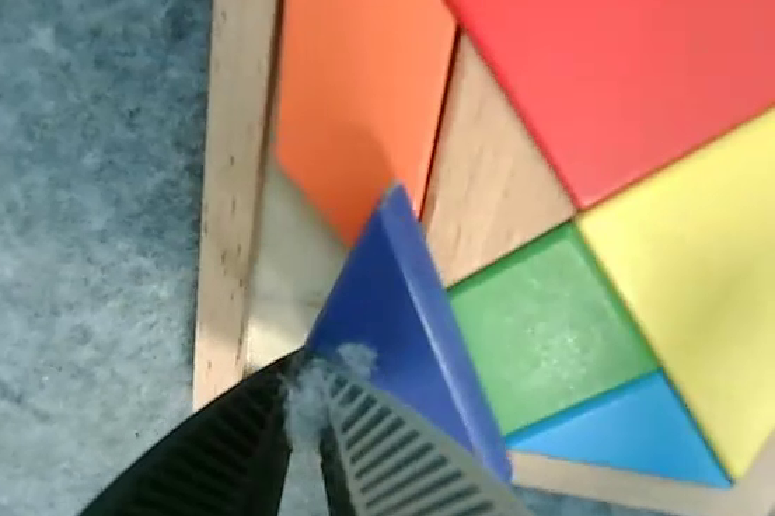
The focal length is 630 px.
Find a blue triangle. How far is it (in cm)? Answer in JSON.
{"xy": [636, 428], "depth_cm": 12.2}
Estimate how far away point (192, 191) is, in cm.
11.8
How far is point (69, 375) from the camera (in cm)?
13.9
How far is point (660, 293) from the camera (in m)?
0.109
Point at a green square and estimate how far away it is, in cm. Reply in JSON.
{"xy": [552, 340], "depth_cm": 11.4}
